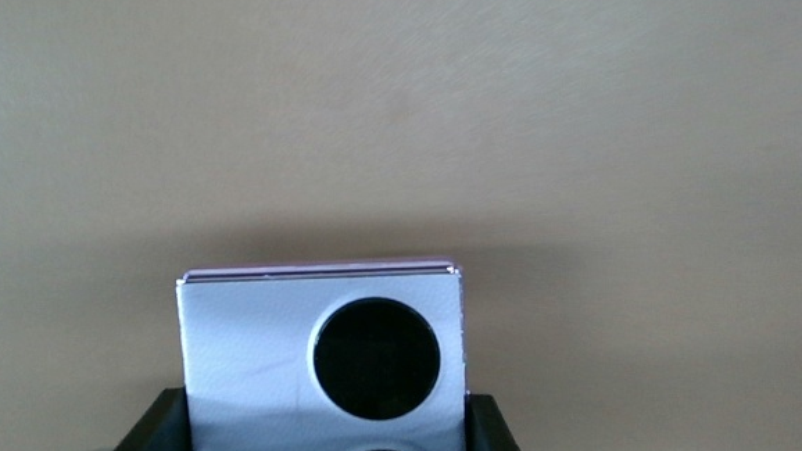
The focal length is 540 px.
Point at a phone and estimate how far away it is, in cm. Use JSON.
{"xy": [325, 368], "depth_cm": 13.2}
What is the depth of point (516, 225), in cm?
18.7
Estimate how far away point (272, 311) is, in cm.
13.2
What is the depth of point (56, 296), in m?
0.197
